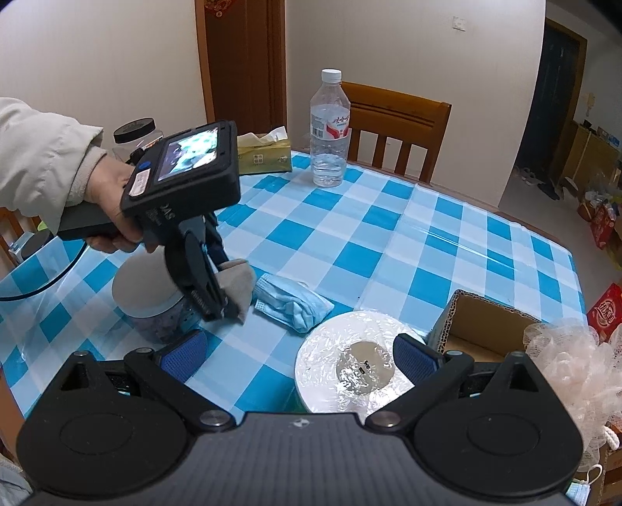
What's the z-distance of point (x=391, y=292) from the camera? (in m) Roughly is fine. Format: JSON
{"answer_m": 0.4}
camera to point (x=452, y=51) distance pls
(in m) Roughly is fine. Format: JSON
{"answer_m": 1.2}
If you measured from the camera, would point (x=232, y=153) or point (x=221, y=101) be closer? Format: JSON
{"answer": "point (x=232, y=153)"}
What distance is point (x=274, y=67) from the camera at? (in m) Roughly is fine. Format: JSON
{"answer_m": 1.8}
